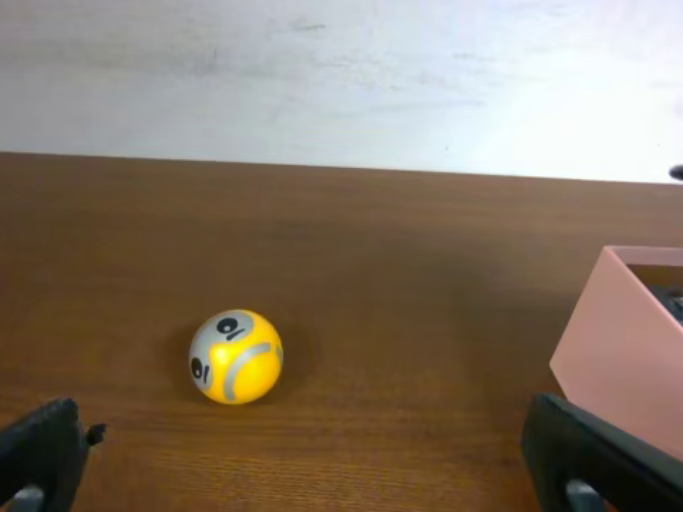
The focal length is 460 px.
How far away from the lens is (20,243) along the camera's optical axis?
42.7cm

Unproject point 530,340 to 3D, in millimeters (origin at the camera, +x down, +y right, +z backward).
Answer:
(65, 144, -366)

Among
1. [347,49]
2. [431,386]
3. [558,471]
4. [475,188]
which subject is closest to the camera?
[558,471]

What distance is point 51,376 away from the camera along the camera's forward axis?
30.0 cm

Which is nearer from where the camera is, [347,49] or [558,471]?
[558,471]

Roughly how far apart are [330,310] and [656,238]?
374mm

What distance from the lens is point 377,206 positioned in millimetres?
533

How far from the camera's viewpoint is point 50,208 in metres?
0.484

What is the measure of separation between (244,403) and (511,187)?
44.9 cm

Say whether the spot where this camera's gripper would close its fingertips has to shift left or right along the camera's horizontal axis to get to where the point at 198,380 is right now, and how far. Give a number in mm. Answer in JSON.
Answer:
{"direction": "left", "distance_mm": 80}

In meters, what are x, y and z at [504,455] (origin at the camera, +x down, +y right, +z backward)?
(0.119, 0.096, -0.280)

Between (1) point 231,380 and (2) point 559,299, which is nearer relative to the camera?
(1) point 231,380

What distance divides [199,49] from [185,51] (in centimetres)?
1.8

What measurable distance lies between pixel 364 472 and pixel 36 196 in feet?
1.561

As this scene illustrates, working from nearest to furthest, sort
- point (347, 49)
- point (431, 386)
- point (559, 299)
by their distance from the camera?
point (431, 386), point (559, 299), point (347, 49)

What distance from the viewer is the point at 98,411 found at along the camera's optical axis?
280mm

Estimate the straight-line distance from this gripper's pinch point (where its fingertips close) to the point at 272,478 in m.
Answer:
0.187

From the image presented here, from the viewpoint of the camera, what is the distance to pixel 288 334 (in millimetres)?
351

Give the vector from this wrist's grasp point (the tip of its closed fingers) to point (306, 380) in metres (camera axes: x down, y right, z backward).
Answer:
(0.051, -0.017, -0.221)

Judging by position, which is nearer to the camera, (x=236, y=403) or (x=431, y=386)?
(x=236, y=403)

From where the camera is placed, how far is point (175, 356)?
32.3cm

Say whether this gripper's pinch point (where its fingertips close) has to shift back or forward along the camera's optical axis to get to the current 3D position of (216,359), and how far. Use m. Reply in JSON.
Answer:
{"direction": "forward", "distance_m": 0.172}

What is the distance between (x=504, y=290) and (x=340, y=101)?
1.016ft

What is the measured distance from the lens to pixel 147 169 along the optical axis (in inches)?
22.94

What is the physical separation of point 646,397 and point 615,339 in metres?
0.039

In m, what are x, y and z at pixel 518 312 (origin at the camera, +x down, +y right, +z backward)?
(0.047, 0.146, -0.393)

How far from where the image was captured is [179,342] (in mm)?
335
